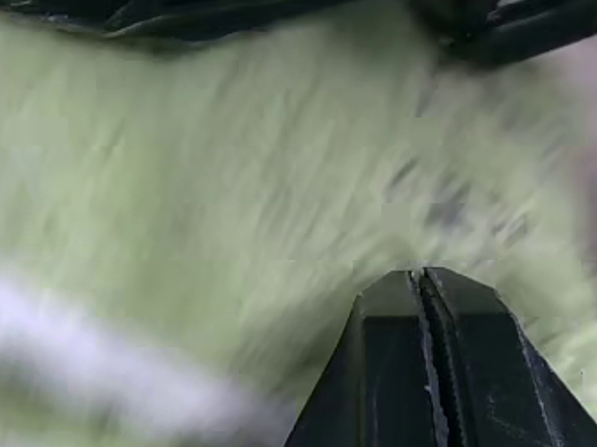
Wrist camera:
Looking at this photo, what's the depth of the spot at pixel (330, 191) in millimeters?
Around 106 millimeters.
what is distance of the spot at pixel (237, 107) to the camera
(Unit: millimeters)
105 millimeters or so.
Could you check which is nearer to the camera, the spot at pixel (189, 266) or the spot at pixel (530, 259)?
Pretty sure it's the spot at pixel (189, 266).
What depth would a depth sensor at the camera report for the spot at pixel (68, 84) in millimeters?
Maybe 95 millimeters.
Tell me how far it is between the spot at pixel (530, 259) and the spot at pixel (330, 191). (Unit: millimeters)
About 40 millimeters apart.
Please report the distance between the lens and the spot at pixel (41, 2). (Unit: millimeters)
Around 93 millimeters.
